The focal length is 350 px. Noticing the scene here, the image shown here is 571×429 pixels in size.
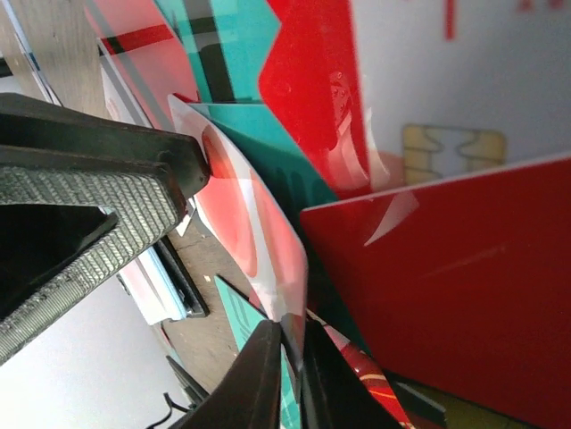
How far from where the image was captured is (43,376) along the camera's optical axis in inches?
27.28

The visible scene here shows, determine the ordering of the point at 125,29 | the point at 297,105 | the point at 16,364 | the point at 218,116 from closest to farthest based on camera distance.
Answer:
the point at 297,105 → the point at 218,116 → the point at 125,29 → the point at 16,364

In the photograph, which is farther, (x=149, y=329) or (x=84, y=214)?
(x=149, y=329)

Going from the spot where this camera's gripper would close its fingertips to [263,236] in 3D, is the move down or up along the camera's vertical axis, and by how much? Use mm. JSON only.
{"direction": "up", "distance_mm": 29}

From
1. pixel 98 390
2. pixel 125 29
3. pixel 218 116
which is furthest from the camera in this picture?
pixel 98 390

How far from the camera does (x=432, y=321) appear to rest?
0.192 ft

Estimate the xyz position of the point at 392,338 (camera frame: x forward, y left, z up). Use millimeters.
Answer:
(69, -22, -25)

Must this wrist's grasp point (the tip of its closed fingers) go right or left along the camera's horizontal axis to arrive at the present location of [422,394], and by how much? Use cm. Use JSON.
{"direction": "right", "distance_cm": 2.6}

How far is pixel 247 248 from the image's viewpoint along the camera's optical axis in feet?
0.34

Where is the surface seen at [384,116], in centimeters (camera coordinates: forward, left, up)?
(4.9, -1.4, 1.4)

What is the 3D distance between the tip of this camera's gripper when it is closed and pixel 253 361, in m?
0.03

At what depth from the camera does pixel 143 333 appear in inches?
31.10

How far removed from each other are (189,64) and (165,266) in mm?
166

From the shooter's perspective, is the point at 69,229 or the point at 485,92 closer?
the point at 485,92

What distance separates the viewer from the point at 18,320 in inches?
3.65

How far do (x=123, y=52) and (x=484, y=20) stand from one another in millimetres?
132

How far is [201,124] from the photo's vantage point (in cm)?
9.6

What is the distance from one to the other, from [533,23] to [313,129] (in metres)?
0.03

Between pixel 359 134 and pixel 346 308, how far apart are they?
0.04 metres

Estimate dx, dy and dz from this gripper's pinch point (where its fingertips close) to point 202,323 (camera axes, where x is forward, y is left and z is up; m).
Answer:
(0.158, 0.061, -0.045)

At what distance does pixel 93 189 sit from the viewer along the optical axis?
8.1cm

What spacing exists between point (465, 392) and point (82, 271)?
9.2 cm

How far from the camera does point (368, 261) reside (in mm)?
65

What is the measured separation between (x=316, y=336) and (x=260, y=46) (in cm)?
6.2

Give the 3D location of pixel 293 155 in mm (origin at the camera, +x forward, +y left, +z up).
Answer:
(69, -2, 12)

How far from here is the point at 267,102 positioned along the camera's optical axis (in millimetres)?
69

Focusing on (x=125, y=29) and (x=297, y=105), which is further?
(x=125, y=29)
